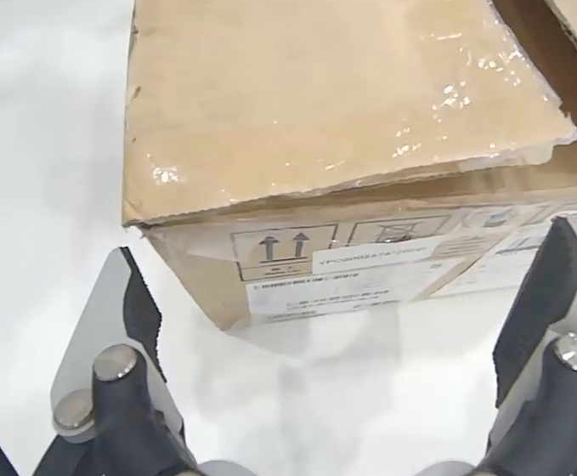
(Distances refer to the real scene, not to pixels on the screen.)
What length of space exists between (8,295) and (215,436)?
14.9cm

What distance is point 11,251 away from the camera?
0.284 m

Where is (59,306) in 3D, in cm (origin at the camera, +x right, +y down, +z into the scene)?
(-13.4, 4.1, 27.2)

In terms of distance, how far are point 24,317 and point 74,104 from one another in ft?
0.507

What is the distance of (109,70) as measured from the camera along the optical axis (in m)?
0.338

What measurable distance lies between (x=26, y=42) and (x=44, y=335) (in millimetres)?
236

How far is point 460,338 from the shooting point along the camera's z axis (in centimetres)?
27.0

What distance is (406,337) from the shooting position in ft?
0.882

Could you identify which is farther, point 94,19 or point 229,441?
point 94,19

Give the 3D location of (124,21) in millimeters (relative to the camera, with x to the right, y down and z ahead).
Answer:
(-140, -182, 357)

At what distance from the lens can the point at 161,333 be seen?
0.266m

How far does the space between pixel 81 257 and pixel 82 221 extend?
24 millimetres

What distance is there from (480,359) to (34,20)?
43.5cm

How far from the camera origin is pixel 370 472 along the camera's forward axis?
9.48 inches

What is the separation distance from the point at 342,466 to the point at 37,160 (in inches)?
10.99

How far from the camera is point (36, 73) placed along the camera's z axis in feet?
1.098

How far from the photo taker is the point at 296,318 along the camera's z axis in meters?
0.270

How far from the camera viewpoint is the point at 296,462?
242 mm

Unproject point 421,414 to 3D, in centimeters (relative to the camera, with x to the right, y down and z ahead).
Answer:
(8.0, 10.9, 25.1)
